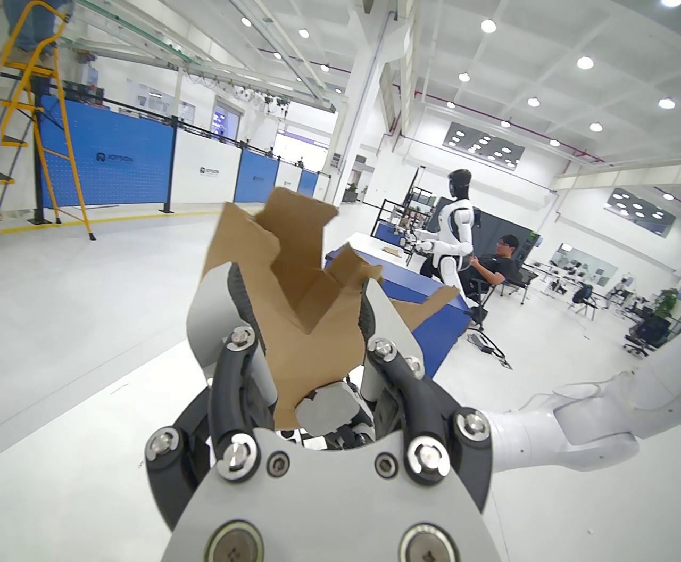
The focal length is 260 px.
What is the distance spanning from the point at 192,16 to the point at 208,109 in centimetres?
179.7

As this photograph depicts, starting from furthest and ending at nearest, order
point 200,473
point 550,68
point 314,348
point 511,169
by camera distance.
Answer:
point 511,169 > point 550,68 > point 314,348 > point 200,473

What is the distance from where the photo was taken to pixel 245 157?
4.331 metres

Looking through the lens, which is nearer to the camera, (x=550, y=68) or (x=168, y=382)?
(x=168, y=382)

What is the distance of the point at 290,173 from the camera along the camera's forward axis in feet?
19.489

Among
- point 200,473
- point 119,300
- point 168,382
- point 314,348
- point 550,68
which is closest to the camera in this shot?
point 200,473

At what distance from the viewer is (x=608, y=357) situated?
381.0 cm

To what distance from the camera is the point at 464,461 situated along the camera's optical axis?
65 mm

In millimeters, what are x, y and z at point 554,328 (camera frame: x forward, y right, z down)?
(4360, 3972, 710)

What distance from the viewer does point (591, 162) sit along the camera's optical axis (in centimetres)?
577.1

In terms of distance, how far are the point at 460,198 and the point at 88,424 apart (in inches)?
101.74

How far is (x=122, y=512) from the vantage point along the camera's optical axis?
276 mm

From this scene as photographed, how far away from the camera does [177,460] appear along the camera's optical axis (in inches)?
2.54

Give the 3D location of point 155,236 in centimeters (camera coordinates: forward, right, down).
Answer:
(257.4, -182.8, -53.4)

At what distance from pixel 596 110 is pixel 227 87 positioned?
804.4cm

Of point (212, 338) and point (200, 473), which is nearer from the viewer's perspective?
point (200, 473)

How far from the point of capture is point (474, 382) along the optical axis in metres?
2.049

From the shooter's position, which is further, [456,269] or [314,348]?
[456,269]

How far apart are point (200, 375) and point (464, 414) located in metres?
0.535

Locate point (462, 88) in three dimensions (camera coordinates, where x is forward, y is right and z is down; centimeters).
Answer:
(608.7, 328.7, -500.9)

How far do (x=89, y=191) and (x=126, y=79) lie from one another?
456.0cm

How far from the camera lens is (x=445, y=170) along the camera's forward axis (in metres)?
6.889

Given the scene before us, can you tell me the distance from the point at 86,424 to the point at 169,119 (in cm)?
374.2
